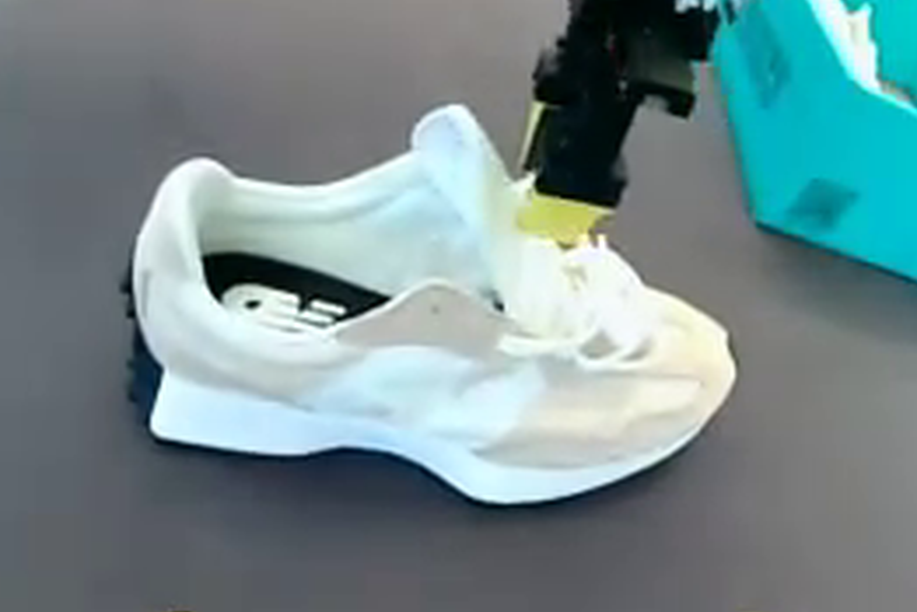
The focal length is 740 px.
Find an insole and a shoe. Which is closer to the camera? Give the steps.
Insole: pixel (285, 295), depth: about 32.7 cm
Shoe: pixel (355, 337), depth: about 26.3 cm
Compare the depths: 26.3 < 32.7
Closer to the camera: shoe
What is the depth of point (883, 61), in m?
0.719
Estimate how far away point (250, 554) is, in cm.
30.3
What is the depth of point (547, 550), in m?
0.337
